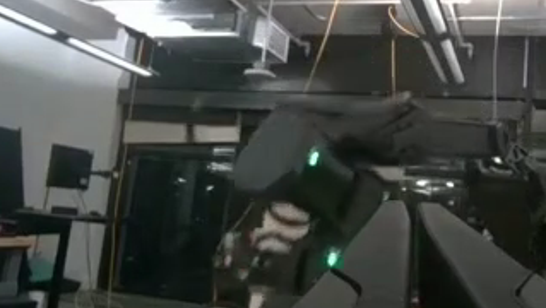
Pixel (137,267) appears at a camera distance of 17.0 ft.
Pixel (509,21) appears at a camera distance of 13.2 ft.
Pixel (83,242) appears at a camera distance of 16.7 ft.
Pixel (408,65) appears at a camera distance of 15.9 ft.
